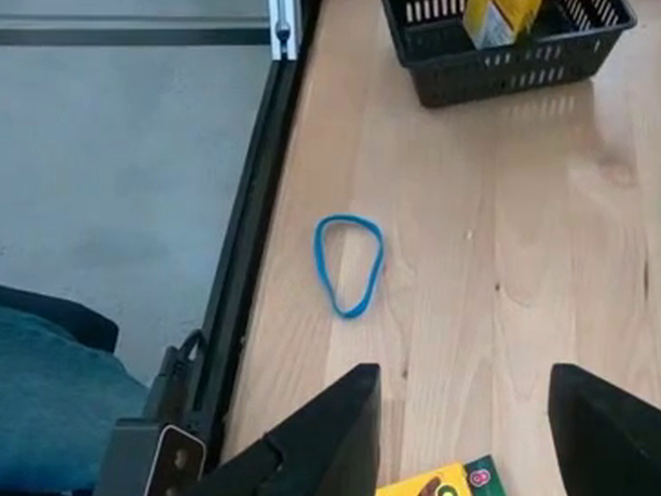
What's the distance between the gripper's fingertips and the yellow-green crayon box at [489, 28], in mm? ~365mm
